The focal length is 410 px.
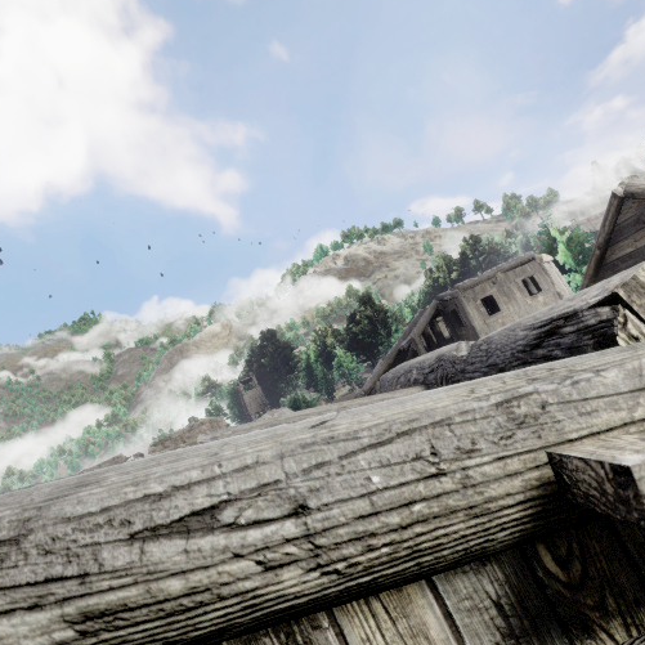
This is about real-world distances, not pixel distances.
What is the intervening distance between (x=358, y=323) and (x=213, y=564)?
215 ft

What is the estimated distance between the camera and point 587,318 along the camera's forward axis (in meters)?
1.34

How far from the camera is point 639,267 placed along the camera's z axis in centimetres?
128

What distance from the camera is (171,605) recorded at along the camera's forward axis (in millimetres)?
827

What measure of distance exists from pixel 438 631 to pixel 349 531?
0.34m

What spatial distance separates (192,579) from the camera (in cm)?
83

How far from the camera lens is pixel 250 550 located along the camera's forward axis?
85 cm

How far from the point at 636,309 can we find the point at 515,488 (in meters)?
0.75

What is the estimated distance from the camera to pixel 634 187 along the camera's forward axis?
28.1 ft

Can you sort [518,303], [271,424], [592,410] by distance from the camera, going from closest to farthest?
[592,410]
[271,424]
[518,303]

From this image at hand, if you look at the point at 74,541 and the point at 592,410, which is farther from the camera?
the point at 592,410

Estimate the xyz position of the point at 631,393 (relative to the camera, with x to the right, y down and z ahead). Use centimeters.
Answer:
(78, 18, 98)

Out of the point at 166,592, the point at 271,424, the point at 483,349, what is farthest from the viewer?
the point at 271,424

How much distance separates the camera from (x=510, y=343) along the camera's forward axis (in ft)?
6.21

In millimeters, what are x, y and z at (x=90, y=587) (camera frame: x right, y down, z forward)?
(-449, 521, 829)

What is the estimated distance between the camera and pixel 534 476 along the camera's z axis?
906 millimetres

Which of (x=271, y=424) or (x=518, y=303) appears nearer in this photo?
(x=271, y=424)

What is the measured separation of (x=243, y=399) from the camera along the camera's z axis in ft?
234

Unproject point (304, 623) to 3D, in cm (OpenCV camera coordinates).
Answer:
(-4, 67, 91)

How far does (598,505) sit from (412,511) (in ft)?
1.22

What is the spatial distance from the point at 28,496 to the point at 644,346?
5.44 feet

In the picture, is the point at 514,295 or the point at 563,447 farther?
the point at 514,295

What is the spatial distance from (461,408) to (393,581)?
1.38 feet
